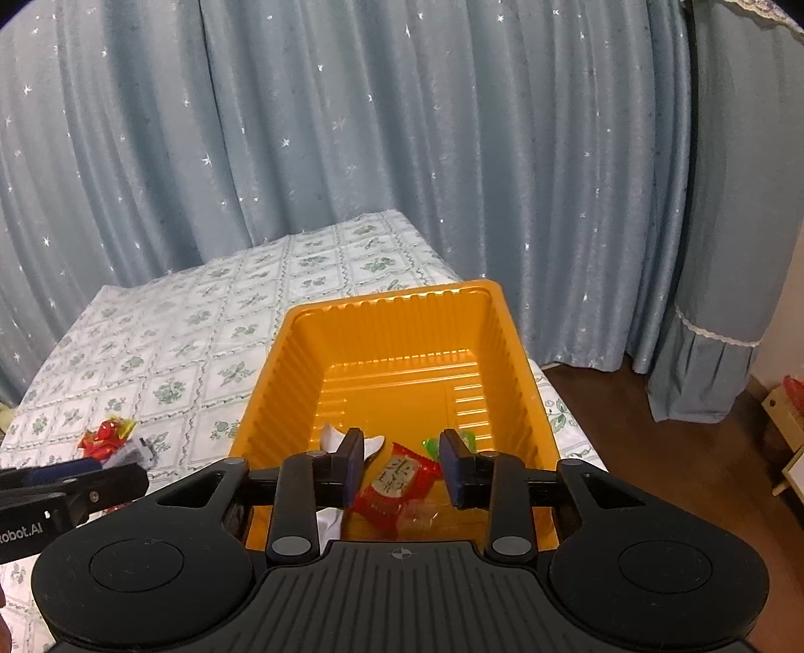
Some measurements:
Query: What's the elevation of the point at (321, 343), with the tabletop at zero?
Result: Its height is 0.027 m.
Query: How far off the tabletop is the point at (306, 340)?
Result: It's 0.038 m up.
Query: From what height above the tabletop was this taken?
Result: The camera is at 0.250 m.
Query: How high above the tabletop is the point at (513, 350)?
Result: Its height is 0.066 m.
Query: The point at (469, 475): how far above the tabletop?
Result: It's 0.162 m up.
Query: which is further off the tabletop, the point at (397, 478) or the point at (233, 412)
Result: The point at (397, 478) is higher.
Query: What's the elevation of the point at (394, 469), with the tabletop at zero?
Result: It's 0.032 m up.
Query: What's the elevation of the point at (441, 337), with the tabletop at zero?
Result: It's 0.017 m up.
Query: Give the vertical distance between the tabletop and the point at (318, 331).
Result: Its height is 0.040 m.
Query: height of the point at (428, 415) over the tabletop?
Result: It's 0.000 m up.
